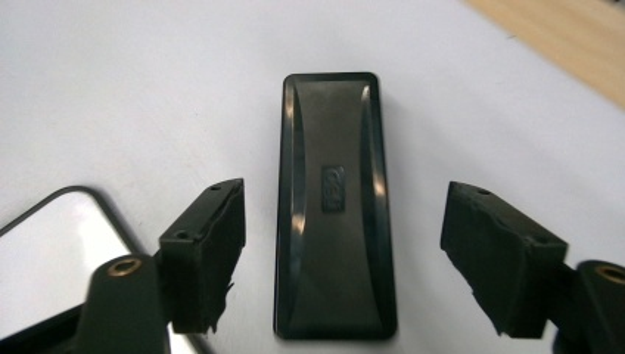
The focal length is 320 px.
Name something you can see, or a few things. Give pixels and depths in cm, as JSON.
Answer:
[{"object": "eraser", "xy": [335, 201], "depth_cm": 14.1}]

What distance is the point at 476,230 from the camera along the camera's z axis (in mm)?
82

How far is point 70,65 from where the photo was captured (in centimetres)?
20.5

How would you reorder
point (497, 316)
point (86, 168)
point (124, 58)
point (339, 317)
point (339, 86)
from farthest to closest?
point (124, 58)
point (86, 168)
point (339, 86)
point (339, 317)
point (497, 316)

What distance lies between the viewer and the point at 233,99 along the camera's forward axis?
0.620 ft

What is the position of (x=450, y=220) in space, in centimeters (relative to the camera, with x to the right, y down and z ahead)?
(4.1, 1.3, 9.5)

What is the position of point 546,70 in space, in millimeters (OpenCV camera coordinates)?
(136, -62, 184)

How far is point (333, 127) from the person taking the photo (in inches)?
5.95

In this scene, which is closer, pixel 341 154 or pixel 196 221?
pixel 196 221

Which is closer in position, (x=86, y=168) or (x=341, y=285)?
(x=341, y=285)

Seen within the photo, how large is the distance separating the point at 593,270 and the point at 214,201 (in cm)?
8.5

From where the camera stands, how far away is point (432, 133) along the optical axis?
0.574 ft

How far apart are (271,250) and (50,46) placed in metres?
0.20

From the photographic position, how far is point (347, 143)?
5.84 inches

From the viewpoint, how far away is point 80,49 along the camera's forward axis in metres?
0.21

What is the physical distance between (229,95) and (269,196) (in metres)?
0.07

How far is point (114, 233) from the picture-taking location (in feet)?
0.54

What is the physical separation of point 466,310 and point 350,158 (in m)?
0.09
